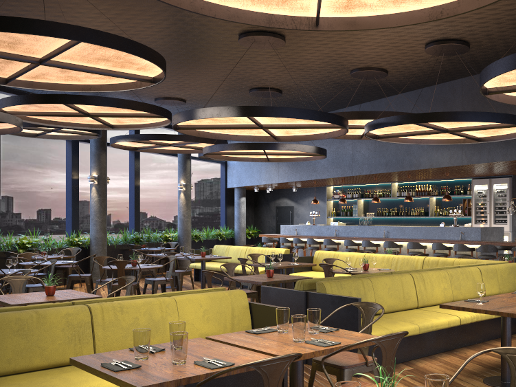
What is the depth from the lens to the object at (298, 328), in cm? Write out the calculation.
Edge pixels: (298, 314), (299, 342)
Real size across the view ~ 19.2 cm
Size in pixels = sqrt((299 - 298)**2 + (342 - 314)**2) = 28 px
Focal length ~ 610 px
Depth = focal length * real size / size in pixels = 610 * 19.2 / 28 = 418.3 cm
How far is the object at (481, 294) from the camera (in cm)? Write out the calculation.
Edge pixels: (479, 282), (482, 304)
Real size across the view ~ 21.5 cm
Size in pixels = sqrt((482 - 479)**2 + (304 - 282)**2) = 22 px
Depth = focal length * real size / size in pixels = 610 * 21.5 / 22 = 596.1 cm
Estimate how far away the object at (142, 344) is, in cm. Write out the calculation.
Edge pixels: (141, 328), (141, 360)
Real size across the view ~ 19.2 cm
Size in pixels = 360 - 328 = 32 px
Depth = focal length * real size / size in pixels = 610 * 19.2 / 32 = 366.0 cm
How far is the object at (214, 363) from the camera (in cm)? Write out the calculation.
Edge pixels: (194, 361), (230, 366)
Real size across the view ~ 20.7 cm
Size in pixels = sqrt((230 - 194)**2 + (366 - 361)**2) = 36 px
Depth = focal length * real size / size in pixels = 610 * 20.7 / 36 = 350.8 cm
